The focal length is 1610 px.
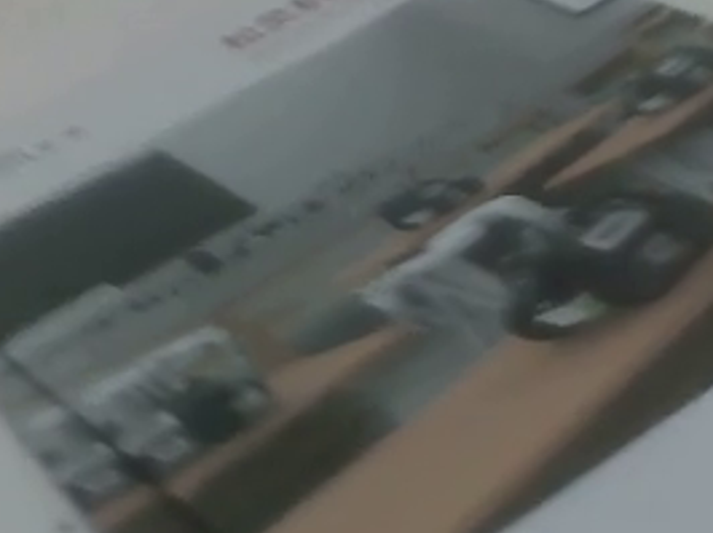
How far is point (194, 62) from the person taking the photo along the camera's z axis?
52.4 centimetres

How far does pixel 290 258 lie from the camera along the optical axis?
0.422 m

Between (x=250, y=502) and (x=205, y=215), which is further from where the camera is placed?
(x=205, y=215)

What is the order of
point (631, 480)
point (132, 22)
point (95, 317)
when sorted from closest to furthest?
point (631, 480)
point (95, 317)
point (132, 22)

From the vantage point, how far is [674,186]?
1.366ft

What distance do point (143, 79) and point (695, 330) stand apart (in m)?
0.223

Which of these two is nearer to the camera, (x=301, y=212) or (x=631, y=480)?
(x=631, y=480)

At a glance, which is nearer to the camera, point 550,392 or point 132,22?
point 550,392

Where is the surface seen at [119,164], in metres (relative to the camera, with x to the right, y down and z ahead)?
(-0.070, -0.030, 0.479)

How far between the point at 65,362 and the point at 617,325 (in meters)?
0.135

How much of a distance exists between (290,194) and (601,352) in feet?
0.378

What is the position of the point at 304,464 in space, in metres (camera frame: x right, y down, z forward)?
(-0.011, 0.044, 0.354)

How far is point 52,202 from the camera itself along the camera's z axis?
46.9 cm

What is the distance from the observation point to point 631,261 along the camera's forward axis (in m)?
0.394

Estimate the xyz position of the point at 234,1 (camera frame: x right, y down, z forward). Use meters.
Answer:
(-0.041, -0.089, 0.555)

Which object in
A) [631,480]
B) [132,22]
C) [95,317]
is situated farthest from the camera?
[132,22]

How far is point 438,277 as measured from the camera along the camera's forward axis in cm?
40.3

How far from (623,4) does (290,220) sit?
0.428 feet

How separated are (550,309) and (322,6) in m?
0.189

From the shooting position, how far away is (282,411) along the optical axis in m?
0.371

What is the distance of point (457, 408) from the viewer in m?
0.361

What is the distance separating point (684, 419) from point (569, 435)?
24mm

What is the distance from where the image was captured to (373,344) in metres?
0.385
